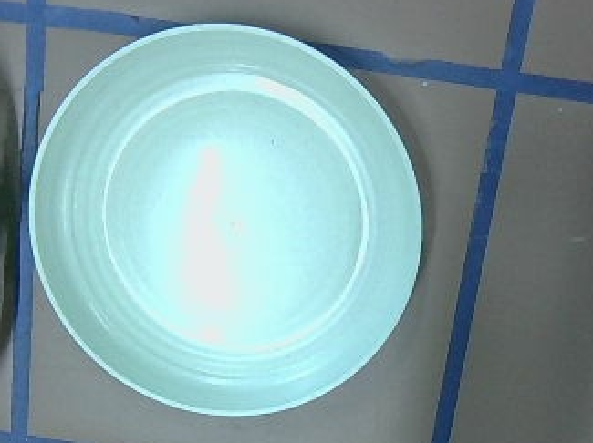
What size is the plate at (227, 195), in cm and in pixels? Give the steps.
True span ≈ 19.7 cm
Edge pixels: (225, 24), (225, 414)
Span in pixels = 414 - 24 = 390 px
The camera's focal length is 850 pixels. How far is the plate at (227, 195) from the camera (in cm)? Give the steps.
Distance = focal length * true span / span in pixels = 850 * 19.7 / 390 = 42.9 cm
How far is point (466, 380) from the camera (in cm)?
47.0
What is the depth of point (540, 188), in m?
0.438
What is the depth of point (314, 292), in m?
0.450
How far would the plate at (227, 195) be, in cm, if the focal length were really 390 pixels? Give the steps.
Distance = focal length * true span / span in pixels = 390 * 19.7 / 390 = 19.7 cm
